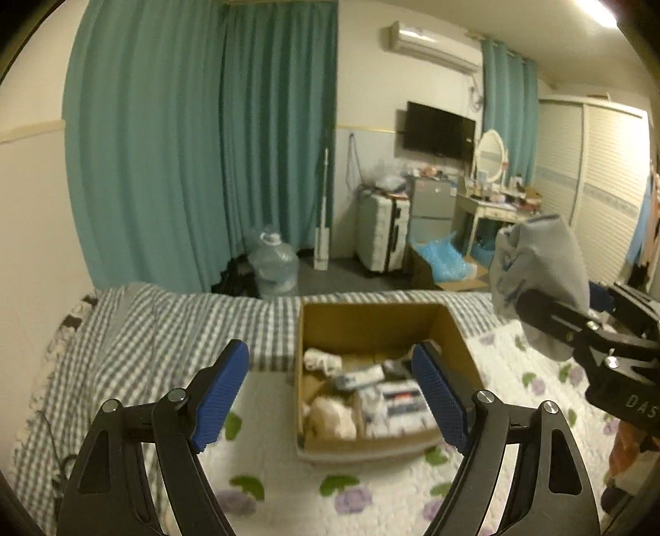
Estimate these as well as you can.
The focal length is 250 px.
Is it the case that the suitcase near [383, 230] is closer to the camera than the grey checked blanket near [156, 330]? No
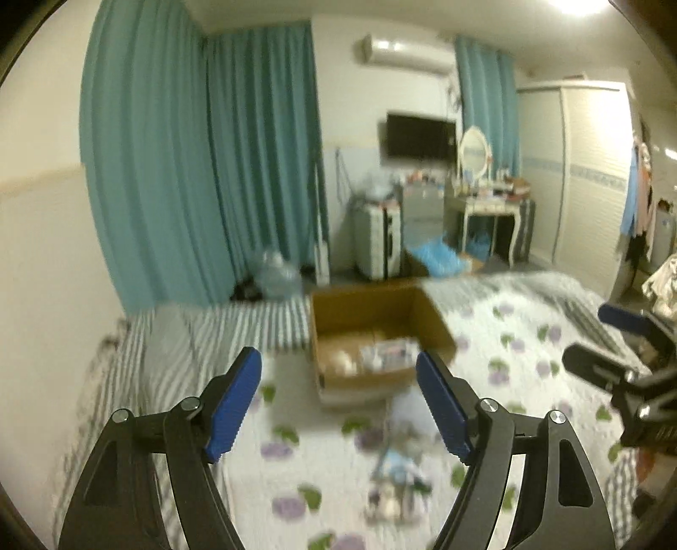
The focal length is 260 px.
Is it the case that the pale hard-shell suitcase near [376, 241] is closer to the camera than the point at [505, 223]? Yes
